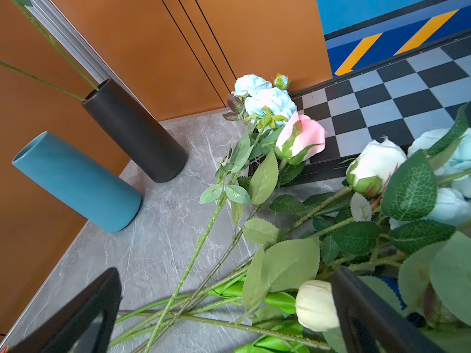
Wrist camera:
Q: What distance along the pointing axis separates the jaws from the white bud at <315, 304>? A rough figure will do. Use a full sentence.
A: The along-axis distance from the fingertips to the white bud at <315, 304> works out to 0.04 meters.
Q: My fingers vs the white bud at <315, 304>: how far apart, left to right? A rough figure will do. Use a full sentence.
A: To line the gripper up with the white bud at <315, 304>, it needs to move 0.07 meters right.
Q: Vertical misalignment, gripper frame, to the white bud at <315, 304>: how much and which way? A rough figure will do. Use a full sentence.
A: Seen from the wrist camera, the white bud at <315, 304> sits off the gripper axis vertically, at 0.08 meters down.
